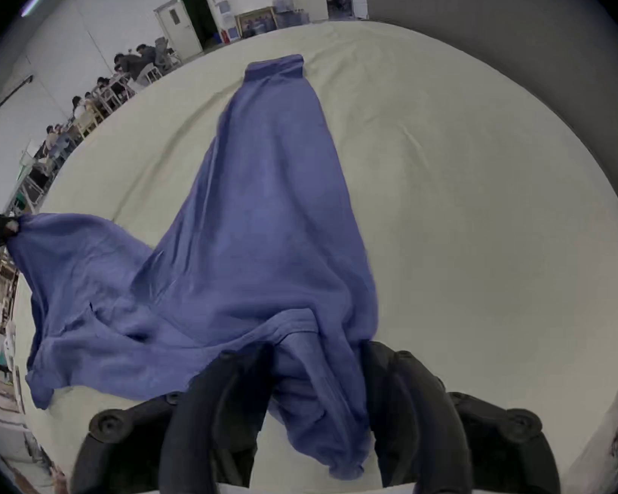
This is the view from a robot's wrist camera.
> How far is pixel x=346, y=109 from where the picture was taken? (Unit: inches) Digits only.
8.0
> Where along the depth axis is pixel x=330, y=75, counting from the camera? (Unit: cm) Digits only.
25.3
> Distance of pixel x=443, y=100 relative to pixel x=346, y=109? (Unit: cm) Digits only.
13.6
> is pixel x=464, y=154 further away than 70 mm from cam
yes
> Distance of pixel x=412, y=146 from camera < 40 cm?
yes
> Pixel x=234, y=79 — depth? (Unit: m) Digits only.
0.311
